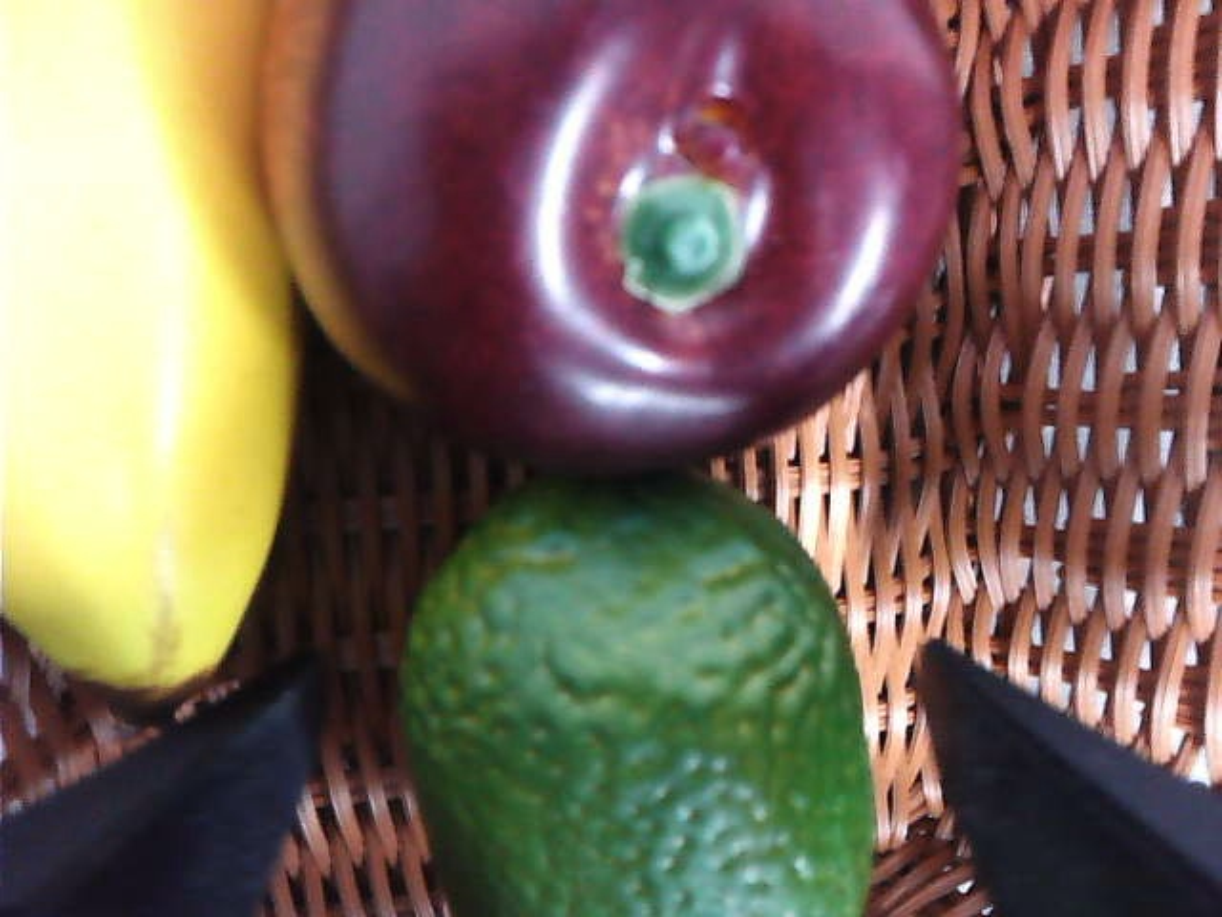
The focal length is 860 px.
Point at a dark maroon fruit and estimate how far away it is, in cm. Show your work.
Location: (631, 213)
Opposite edges: (285, 235), (940, 235)
Size in the image = 940 − 285 = 655 px
True size ≈ 6.5 cm
Distance from the camera = focal length × true size ÷ size in the image = 860 × 6.5 ÷ 655 = 8.5 cm
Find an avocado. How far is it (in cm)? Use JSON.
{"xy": [642, 707], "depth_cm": 8.8}
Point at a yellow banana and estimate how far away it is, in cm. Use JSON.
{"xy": [136, 325], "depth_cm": 8.9}
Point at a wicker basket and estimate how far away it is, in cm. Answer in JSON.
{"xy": [1070, 383], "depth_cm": 13.1}
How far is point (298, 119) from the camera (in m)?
0.080
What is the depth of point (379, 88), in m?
0.075
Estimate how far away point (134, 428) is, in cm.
9.1
